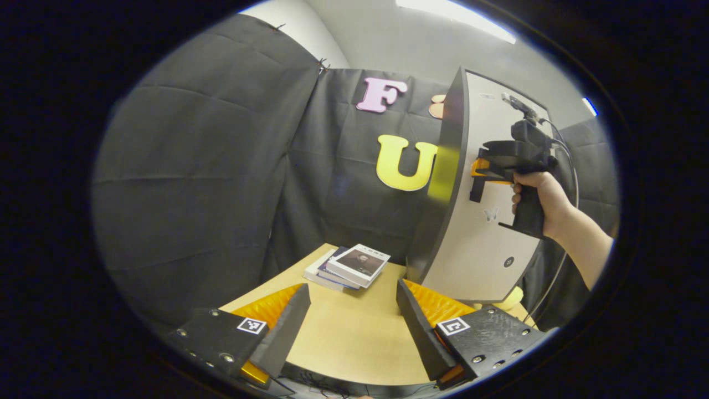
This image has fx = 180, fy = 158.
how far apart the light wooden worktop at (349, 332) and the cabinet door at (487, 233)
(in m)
0.550m

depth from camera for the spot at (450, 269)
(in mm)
437mm

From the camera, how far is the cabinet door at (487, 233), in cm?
39.3cm

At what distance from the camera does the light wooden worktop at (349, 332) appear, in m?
0.426m

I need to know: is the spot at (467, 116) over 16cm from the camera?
yes

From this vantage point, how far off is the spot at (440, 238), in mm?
446mm

